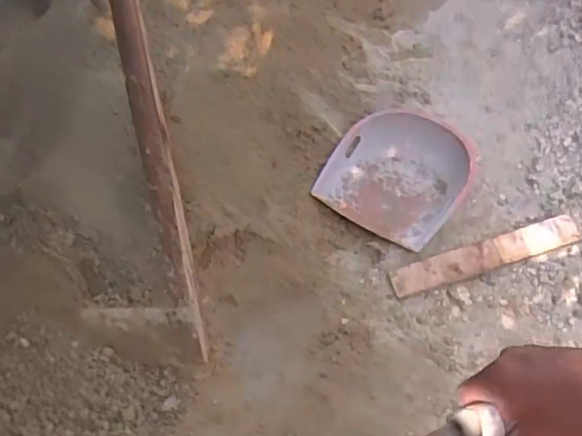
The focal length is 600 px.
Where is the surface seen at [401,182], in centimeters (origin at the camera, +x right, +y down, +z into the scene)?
(34.1, -10.9, 182.9)

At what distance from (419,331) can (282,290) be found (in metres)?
0.38

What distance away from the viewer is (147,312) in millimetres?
1475

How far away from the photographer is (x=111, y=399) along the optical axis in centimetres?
149.1

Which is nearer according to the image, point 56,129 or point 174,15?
point 56,129

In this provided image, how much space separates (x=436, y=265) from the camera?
1.60 meters

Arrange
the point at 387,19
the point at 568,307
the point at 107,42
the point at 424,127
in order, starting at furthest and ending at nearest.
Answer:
1. the point at 387,19
2. the point at 107,42
3. the point at 424,127
4. the point at 568,307

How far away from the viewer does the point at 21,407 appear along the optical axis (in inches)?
59.99

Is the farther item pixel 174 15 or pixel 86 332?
pixel 174 15

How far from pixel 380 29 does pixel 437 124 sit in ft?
1.95

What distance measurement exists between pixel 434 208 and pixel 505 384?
4.509 ft

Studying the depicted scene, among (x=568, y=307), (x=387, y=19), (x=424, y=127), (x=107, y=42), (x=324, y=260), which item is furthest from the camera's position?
(x=387, y=19)

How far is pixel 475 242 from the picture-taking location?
1646mm

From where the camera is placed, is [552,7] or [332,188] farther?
[552,7]

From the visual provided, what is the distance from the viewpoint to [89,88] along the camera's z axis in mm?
1748

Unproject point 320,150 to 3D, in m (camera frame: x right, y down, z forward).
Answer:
(0.092, -0.211, 1.864)

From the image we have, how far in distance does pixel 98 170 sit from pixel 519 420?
1583 mm

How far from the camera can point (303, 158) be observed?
1842mm

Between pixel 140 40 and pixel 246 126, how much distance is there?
22.86 inches

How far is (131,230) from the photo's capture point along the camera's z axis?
5.785 ft

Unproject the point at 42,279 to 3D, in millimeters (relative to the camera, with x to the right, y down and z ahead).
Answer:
(-628, 155, 1513)

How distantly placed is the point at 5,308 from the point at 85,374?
0.28 meters

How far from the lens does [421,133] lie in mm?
1856
